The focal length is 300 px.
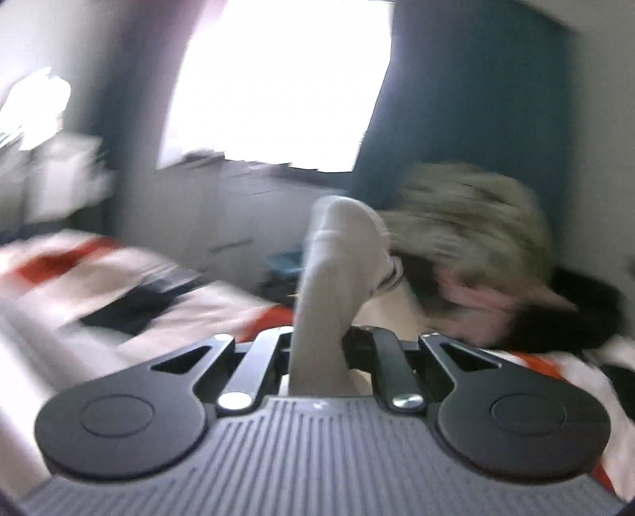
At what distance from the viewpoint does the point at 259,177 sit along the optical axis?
4.961ft

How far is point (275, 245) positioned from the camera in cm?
152.8

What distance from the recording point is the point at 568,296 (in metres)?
1.108

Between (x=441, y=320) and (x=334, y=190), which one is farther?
(x=334, y=190)

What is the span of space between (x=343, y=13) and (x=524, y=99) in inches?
49.58

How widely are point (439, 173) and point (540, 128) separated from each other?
0.799m

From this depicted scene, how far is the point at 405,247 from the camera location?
1.139 metres

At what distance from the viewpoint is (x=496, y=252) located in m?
0.982

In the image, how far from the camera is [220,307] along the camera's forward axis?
42.3 centimetres

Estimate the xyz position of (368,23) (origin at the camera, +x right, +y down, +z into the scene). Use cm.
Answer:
(29.3, -142.9, 146.1)

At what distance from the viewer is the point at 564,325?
748 mm

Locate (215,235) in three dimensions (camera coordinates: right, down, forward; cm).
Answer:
(-57.0, -6.4, 150.8)

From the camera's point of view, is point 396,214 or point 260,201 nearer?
point 396,214

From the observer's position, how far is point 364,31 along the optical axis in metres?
1.477

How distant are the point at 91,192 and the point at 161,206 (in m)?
0.480

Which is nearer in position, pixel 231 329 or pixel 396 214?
pixel 231 329

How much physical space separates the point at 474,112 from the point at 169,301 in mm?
1636
